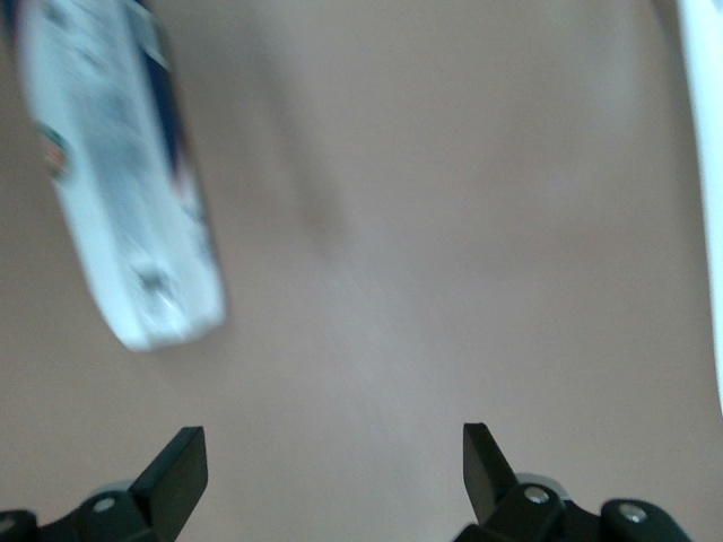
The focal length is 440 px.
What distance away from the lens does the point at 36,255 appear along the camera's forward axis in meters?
0.300

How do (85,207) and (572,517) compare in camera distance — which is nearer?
(572,517)

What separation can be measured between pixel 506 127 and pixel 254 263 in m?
0.218

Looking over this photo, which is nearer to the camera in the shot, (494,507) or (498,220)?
(494,507)

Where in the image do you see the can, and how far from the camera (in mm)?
[119,182], 244 mm

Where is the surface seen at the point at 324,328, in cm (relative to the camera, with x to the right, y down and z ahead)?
(-3.1, 4.3, 34.3)

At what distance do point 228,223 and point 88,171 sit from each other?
9.7cm

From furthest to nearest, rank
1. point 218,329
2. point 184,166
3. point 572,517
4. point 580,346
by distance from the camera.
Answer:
point 580,346 → point 218,329 → point 184,166 → point 572,517

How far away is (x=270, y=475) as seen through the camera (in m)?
0.360

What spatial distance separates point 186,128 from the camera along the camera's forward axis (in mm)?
299

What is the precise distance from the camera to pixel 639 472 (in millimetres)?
421

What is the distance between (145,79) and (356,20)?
14.6 cm

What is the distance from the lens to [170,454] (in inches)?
5.02

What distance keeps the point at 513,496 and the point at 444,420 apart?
0.281 metres

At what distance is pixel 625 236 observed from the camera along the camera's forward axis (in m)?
0.369

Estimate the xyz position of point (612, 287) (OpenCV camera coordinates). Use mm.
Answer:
(216, 13, 377)

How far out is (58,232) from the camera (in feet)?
0.982

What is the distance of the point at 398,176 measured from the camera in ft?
1.080
